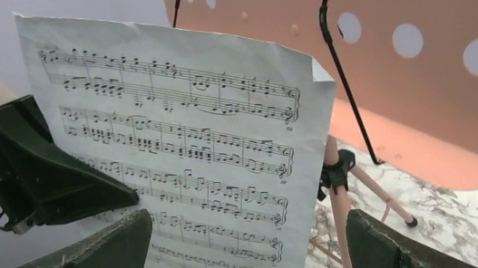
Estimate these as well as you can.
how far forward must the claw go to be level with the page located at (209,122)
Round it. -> 9 centimetres.
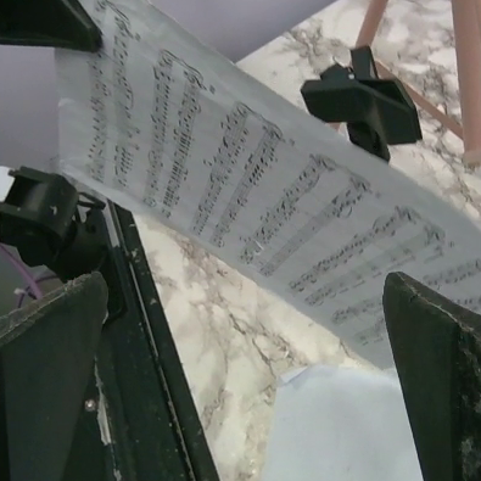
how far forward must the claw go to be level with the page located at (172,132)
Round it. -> 11 centimetres.
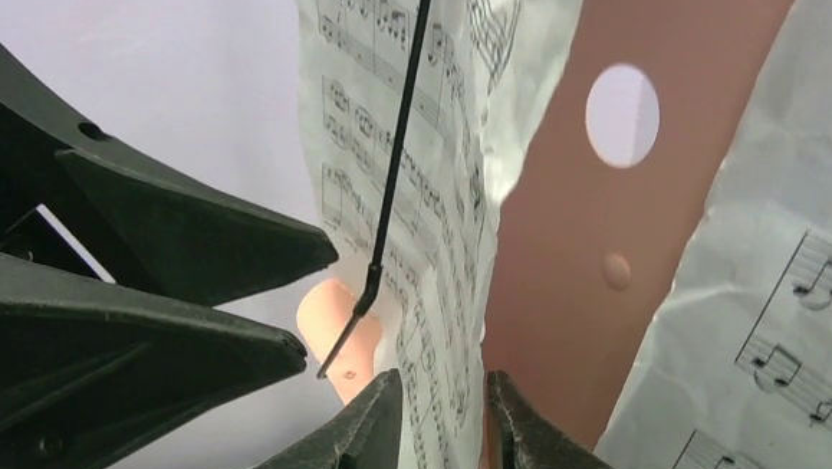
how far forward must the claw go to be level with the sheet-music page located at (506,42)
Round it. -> 3 centimetres.
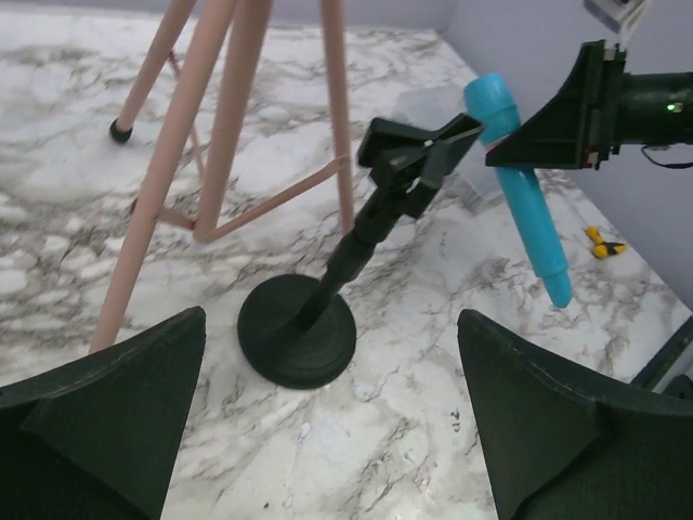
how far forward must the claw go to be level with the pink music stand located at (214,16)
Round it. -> 13 centimetres.
